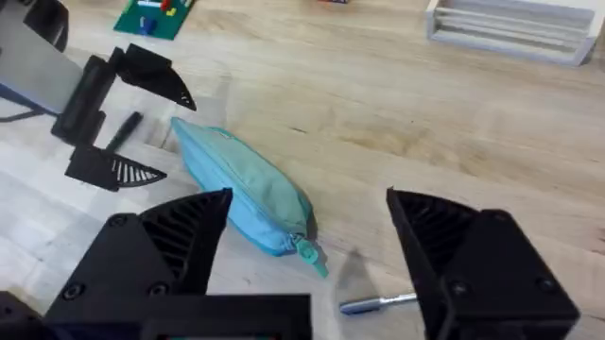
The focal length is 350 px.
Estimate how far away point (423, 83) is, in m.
0.458
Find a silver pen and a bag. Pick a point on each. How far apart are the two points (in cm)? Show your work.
Silver pen: at (379, 304), depth ≈ 37.3 cm
Bag: at (251, 189), depth ≈ 37.2 cm
Difference in the image plane ≈ 18.6 cm
Depth difference = 37.3 - 37.2 = 0.1 cm
Straight-line distance = √(difference in the image plane² + depth difference²) = √(18.6² + 0.1²) = 18.6 cm
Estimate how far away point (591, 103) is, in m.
0.390
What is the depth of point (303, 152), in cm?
47.2
